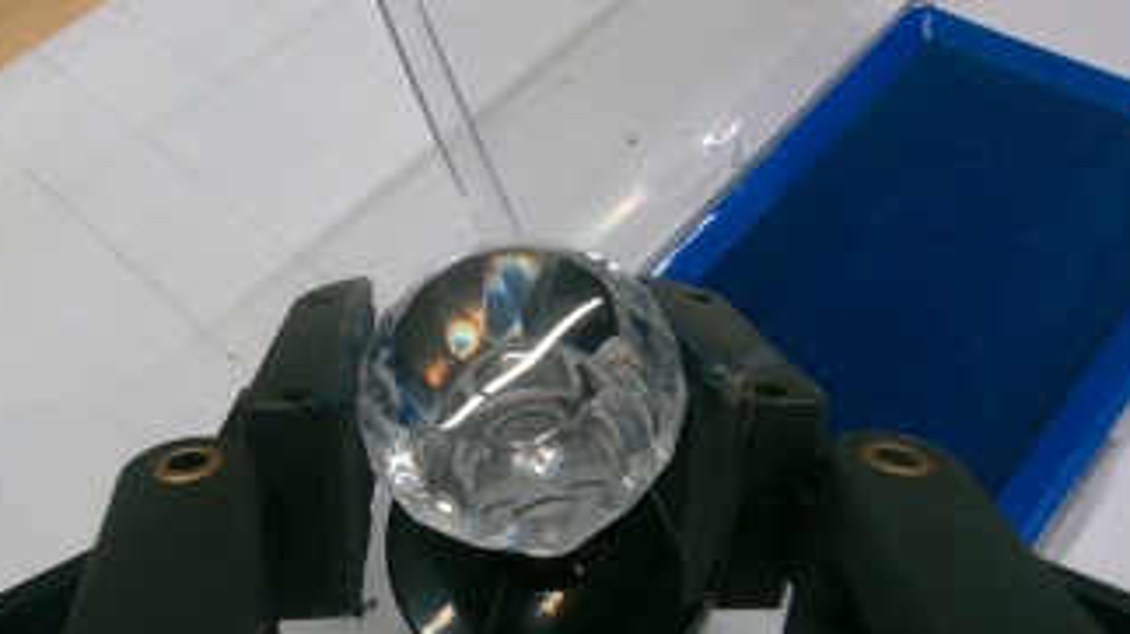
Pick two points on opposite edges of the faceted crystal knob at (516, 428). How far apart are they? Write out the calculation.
True size ≈ 3.9 cm
Edges: (498, 549), (543, 251)
Size in pixels = √((543 − 498)² + (549 − 251)²) = 301 px
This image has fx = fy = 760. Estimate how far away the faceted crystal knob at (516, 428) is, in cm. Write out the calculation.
Distance from the camera = focal length × true size / size in pixels = 760 × 3.9 / 301 = 9.8 cm
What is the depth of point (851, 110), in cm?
17.4
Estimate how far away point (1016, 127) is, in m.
0.17
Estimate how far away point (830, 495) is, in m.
0.08
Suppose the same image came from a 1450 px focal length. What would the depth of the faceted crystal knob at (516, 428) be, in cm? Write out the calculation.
Distance from the camera = focal length × true size / size in pixels = 1450 × 3.9 / 301 = 18.8 cm
